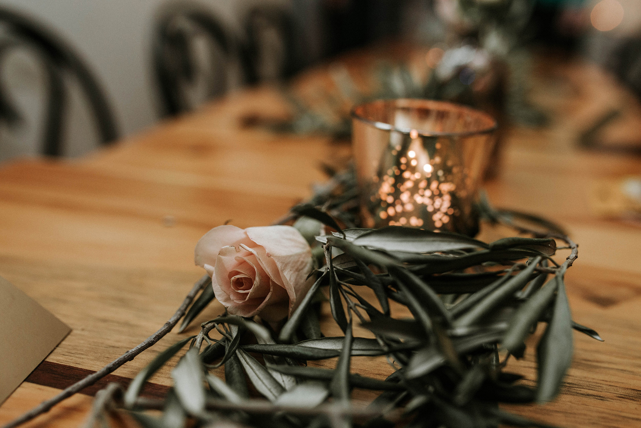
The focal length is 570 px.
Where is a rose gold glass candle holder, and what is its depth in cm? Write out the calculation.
Location: (421, 162)
Edges: (353, 136), (478, 184)
Apparent size = sqrt((478 - 353)**2 + (184 - 136)**2) = 134 px
Physical size ~ 7.3 cm
Distance from the camera = focal length * physical size / apparent size = 570 * 7.3 / 134 = 31.1 cm
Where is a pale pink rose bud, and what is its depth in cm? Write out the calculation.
Location: (257, 269)
Edges: (195, 249), (309, 285)
Apparent size = sqrt((309 - 195)**2 + (285 - 249)**2) = 120 px
Physical size ~ 5.2 cm
Distance from the camera = focal length * physical size / apparent size = 570 * 5.2 / 120 = 24.7 cm
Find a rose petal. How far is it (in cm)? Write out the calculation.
Location: (284, 256)
Edges: (265, 226), (305, 291)
Apparent size = sqrt((305 - 265)**2 + (291 - 226)**2) = 76 px
Physical size ~ 3.3 cm
Distance from the camera = focal length * physical size / apparent size = 570 * 3.3 / 76 = 24.8 cm
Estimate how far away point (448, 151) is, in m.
0.30
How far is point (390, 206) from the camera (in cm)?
31.6
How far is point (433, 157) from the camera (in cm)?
29.7
